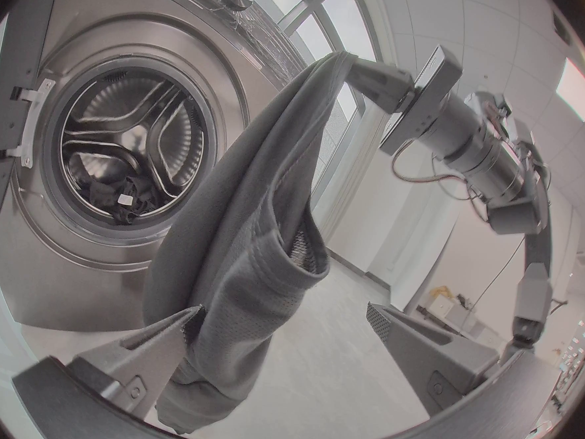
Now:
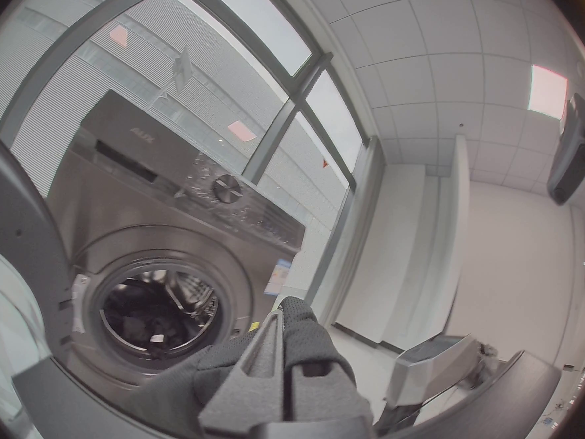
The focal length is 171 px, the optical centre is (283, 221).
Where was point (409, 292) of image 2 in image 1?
[402, 229]
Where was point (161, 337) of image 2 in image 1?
[131, 198]
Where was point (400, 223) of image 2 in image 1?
[404, 158]
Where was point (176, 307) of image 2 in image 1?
[158, 185]
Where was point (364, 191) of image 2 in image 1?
[373, 116]
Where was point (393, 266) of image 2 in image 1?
[390, 200]
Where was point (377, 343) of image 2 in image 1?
[364, 272]
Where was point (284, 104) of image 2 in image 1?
[296, 5]
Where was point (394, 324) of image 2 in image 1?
[382, 257]
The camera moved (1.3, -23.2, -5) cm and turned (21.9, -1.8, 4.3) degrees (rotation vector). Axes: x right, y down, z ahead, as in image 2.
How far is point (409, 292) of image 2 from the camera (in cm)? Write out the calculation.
In image 1: (402, 229)
Lens distortion: too large to triangulate
Depth by eye ≈ 197.1 cm
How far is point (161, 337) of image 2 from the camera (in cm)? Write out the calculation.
In image 1: (131, 198)
Lens distortion: too large to triangulate
Depth by eye ≈ 35.8 cm
